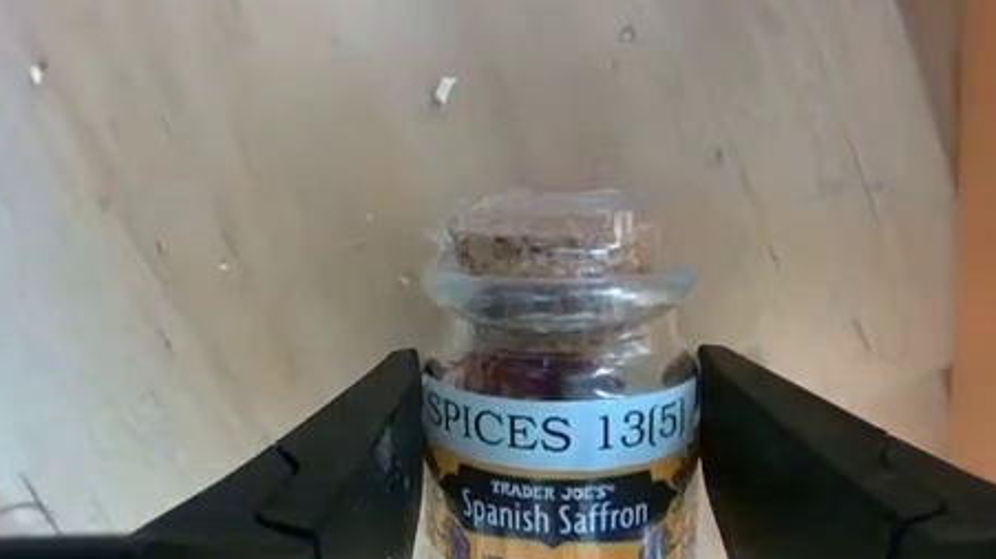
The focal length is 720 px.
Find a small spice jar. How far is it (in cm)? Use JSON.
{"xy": [559, 378], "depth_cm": 8.5}
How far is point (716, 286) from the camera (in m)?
0.11
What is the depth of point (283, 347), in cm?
10.4
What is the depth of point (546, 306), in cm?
8.6
